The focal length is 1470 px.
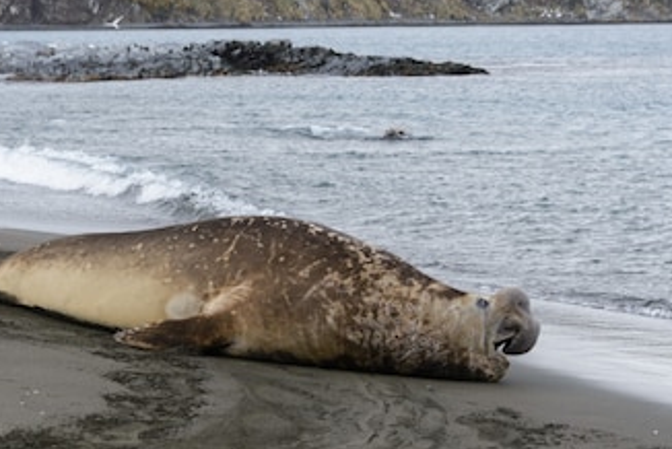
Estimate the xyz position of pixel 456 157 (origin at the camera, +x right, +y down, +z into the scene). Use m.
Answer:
(2.18, -1.21, 26.75)

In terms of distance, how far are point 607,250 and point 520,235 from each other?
1222 millimetres

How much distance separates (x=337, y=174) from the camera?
917 inches

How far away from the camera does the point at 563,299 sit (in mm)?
12097

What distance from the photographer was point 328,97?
51.4 metres

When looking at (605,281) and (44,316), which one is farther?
(605,281)

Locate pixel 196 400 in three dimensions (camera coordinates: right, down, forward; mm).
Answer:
(-662, 839, 6968)

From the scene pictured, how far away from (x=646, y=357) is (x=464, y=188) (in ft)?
38.3

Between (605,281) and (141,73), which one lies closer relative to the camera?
(605,281)

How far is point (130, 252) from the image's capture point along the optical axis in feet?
30.1

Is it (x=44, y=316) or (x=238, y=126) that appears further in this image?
(x=238, y=126)

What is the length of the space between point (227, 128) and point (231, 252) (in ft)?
83.1

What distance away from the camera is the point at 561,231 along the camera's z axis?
16.3 meters

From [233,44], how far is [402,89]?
69.5 ft

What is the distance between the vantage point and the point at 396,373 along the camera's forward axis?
8377 millimetres

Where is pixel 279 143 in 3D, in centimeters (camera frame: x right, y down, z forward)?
(-114, -164, 2966)

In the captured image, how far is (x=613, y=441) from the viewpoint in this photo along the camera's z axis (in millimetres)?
6848

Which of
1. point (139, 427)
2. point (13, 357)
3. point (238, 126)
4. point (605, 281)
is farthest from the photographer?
point (238, 126)

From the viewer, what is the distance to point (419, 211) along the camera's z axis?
1806cm

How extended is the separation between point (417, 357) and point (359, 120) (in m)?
30.4

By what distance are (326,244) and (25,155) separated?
15596mm

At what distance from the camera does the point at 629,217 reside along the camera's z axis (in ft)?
58.1

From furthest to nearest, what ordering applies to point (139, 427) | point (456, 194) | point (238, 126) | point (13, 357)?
point (238, 126), point (456, 194), point (13, 357), point (139, 427)
